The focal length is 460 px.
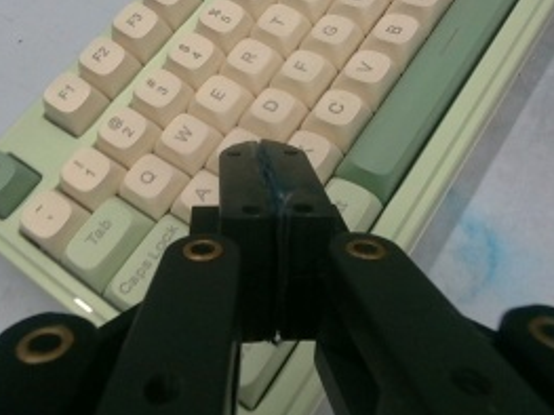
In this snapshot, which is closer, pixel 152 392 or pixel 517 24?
pixel 152 392

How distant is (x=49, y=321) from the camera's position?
6.3cm

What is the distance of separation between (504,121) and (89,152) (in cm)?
14.7

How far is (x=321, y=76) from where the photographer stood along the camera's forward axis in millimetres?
156

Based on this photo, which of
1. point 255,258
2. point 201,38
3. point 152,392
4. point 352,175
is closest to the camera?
point 152,392

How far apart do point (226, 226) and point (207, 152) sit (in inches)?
2.72

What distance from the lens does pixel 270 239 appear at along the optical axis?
3.46 inches

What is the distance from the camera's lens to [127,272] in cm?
13.0

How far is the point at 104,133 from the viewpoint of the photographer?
148mm

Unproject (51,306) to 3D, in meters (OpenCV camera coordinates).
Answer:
(-0.083, 0.036, 0.160)

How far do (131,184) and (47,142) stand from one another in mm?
44

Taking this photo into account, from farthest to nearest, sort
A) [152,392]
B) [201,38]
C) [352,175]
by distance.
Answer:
1. [201,38]
2. [352,175]
3. [152,392]

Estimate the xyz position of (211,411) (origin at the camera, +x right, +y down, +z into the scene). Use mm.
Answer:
(-7, 22, 49)

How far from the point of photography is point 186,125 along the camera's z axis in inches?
5.93

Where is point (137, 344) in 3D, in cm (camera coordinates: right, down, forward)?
(-1.8, 1.8, 5.7)

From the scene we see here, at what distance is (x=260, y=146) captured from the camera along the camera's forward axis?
12.0cm

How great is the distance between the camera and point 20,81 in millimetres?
216

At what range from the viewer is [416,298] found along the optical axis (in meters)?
0.069

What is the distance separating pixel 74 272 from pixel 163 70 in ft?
0.246

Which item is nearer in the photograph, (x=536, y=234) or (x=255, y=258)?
(x=255, y=258)

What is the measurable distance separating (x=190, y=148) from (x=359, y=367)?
93 millimetres

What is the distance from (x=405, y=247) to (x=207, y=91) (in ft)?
0.269

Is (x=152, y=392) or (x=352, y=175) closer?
(x=152, y=392)
